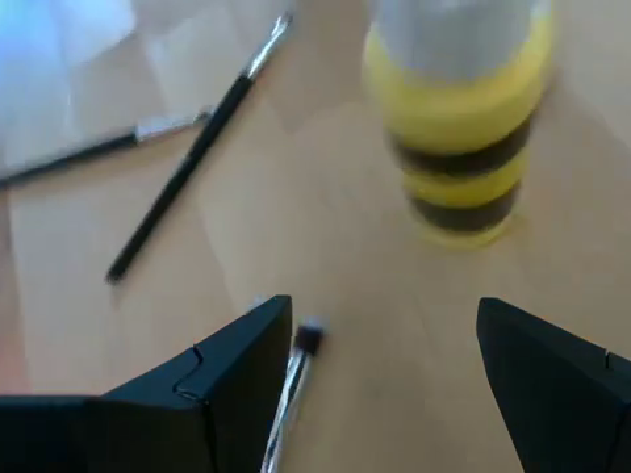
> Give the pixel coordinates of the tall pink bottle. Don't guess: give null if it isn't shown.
null
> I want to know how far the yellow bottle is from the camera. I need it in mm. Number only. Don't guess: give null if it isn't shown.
73
